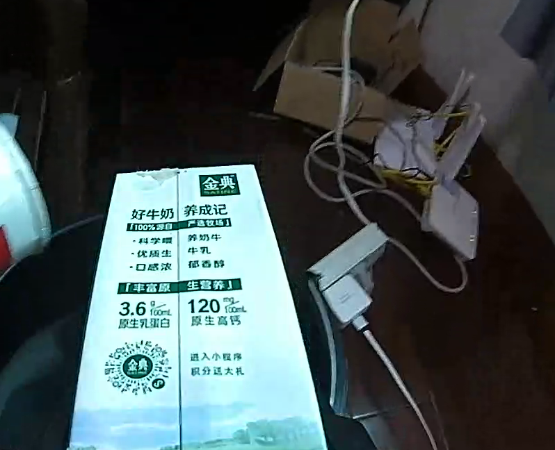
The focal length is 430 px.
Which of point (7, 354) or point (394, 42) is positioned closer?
point (7, 354)

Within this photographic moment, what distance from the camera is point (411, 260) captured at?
25.33 inches

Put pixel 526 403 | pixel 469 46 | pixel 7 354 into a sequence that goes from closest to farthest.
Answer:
pixel 7 354 → pixel 526 403 → pixel 469 46

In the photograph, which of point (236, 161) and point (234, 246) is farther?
point (236, 161)

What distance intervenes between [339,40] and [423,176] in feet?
1.251

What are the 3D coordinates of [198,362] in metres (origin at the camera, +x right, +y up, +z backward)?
(-0.017, -0.031, -0.091)

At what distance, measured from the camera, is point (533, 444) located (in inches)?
19.34

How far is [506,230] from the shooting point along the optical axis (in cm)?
72.8

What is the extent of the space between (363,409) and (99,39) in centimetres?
93.0

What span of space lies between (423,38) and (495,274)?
578mm

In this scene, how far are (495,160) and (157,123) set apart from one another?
65.4cm

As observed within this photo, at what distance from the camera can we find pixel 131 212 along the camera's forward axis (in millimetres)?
134

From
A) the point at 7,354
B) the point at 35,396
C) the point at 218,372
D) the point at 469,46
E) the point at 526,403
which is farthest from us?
the point at 469,46

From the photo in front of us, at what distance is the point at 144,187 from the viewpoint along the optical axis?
14.6 cm

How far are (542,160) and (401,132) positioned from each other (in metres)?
0.280

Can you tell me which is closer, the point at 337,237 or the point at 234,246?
the point at 234,246

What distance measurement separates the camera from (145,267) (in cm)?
11.4

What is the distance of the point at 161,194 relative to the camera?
144mm

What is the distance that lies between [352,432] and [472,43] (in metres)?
0.909

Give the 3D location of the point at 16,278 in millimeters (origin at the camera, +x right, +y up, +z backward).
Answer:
(-174, -34, -247)

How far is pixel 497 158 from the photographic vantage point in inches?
30.34

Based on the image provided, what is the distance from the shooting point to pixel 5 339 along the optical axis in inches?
9.85

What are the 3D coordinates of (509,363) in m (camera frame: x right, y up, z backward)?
(0.370, -0.197, -0.568)
